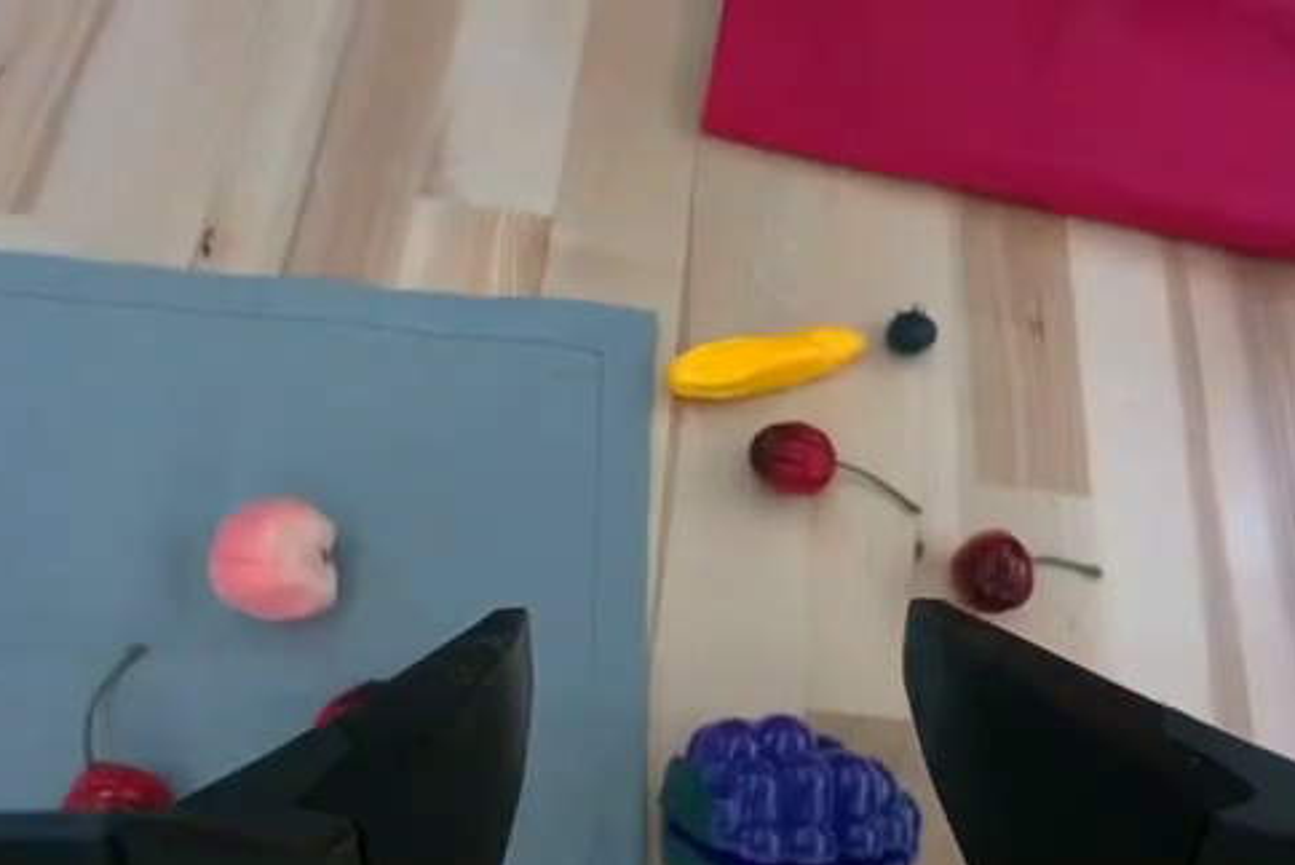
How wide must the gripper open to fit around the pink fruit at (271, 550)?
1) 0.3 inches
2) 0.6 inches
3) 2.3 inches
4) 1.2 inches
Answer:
4) 1.2 inches
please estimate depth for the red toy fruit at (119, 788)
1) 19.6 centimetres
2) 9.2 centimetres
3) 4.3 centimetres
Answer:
1) 19.6 centimetres
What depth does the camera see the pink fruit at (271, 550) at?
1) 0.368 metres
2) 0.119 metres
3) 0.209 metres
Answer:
3) 0.209 metres
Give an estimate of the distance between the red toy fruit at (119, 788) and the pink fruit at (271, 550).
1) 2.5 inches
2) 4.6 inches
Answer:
1) 2.5 inches
